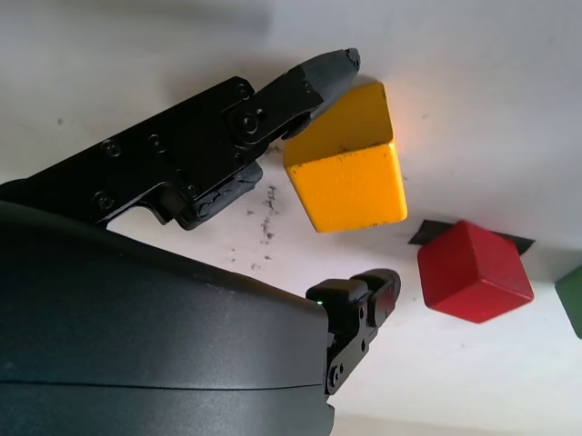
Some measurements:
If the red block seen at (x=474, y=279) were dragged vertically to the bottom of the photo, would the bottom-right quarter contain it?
Yes.
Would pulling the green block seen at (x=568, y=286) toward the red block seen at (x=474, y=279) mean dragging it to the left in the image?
Yes.
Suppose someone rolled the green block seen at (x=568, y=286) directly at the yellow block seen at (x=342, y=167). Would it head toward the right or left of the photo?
Left.
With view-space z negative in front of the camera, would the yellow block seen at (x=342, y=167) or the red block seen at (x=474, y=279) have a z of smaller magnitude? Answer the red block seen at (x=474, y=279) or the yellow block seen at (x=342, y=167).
The yellow block.
